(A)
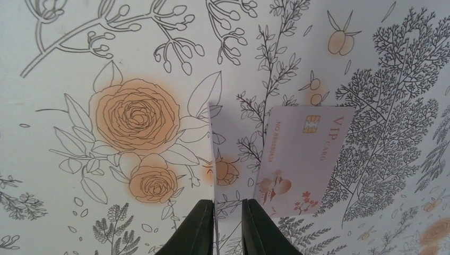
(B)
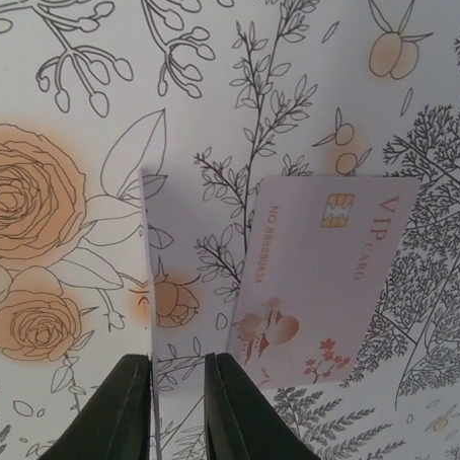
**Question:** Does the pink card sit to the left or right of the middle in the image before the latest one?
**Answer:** Right.

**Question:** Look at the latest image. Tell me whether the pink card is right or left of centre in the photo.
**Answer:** Right.

